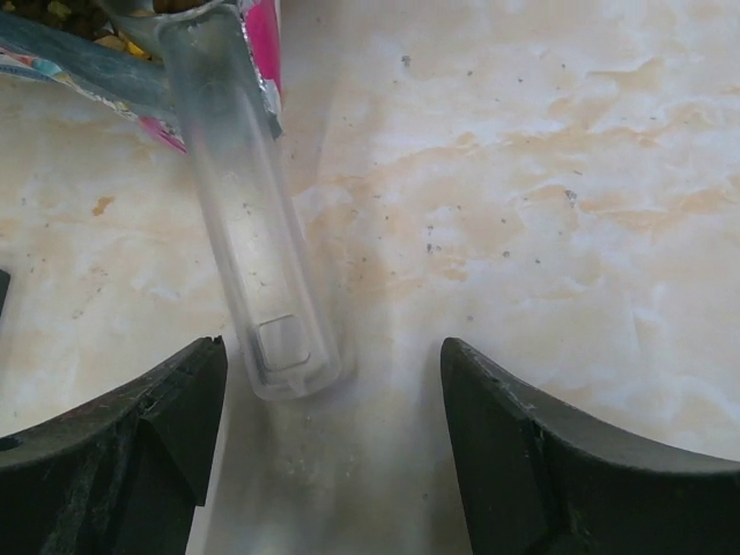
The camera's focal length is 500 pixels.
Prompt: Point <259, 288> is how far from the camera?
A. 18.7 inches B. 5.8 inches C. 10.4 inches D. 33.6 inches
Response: B

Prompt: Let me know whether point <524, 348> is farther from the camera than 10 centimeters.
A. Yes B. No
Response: A

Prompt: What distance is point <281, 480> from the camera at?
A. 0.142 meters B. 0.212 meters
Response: A

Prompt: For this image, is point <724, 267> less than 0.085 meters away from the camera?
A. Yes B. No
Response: B

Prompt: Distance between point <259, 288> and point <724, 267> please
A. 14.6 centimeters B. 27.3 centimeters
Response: A

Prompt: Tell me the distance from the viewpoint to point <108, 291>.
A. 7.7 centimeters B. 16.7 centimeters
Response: B

